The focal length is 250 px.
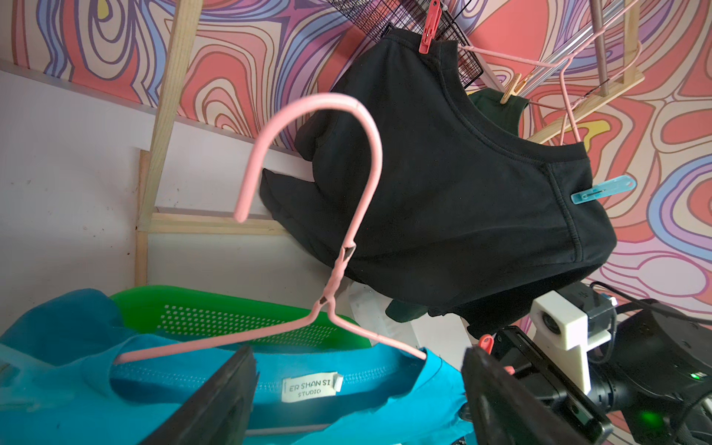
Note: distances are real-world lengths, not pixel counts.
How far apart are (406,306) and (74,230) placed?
0.51m

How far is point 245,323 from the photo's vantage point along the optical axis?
0.34 m

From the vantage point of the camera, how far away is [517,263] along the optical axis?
34.7 cm

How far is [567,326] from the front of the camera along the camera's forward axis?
0.20 m

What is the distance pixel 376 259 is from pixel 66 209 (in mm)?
461

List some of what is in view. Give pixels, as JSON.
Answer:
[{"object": "pink hanger", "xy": [338, 265]}]

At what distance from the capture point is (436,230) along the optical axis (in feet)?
1.29

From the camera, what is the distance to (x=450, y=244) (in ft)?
1.32

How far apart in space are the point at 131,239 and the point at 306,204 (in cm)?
28.4

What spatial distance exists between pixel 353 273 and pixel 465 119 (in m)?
0.32

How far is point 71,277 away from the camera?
0.31 meters

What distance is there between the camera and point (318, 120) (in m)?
0.45

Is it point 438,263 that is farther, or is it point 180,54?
point 438,263

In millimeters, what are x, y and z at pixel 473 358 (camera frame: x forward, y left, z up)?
(86, -40, -45)

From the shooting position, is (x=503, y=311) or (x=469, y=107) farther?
(x=503, y=311)

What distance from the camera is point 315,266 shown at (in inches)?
21.91

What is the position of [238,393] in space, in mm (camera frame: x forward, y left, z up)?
(82, 39, -54)

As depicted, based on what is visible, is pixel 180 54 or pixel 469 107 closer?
pixel 180 54
